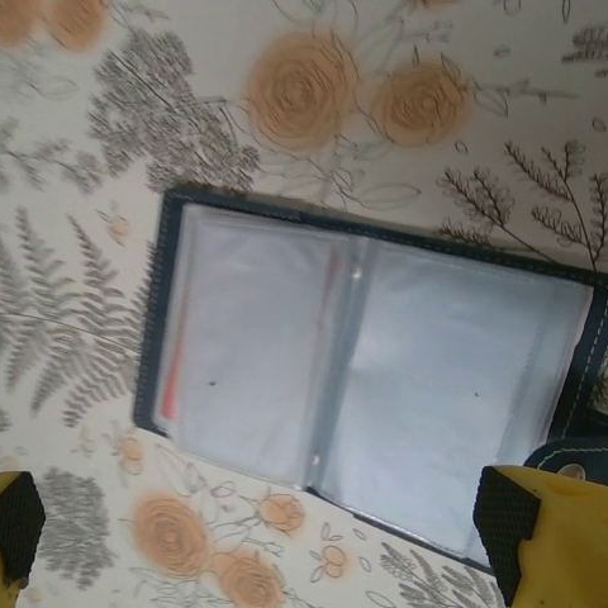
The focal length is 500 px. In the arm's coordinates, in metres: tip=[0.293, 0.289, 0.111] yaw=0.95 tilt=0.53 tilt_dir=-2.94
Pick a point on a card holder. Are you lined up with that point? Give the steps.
Card holder: at (376, 367)
Where the gripper would land: (352, 384)
Offset right in the image ≈ 0.008 m
Offset up in the image ≈ 0.007 m
Image right, in the arm's axes = (cos(yaw), sin(yaw)) = (cos(0.95), sin(0.95)) = (0.582, 0.813)
Image up, in the arm's axes = (-sin(yaw), cos(yaw)) = (-0.813, 0.582)
Move = offset right × image right + offset up × image up = 0.008 × (0.582, 0.813) + 0.007 × (-0.813, 0.582) = (-0.001, 0.011) m
Target = tip + move = (0.293, 0.289) + (-0.001, 0.011) = (0.292, 0.300) m
Length of the move = √((-0.001)² + 0.011²) = 0.011 m
Lined up (within 0.02 m)? 0.011 < 0.02, so yes
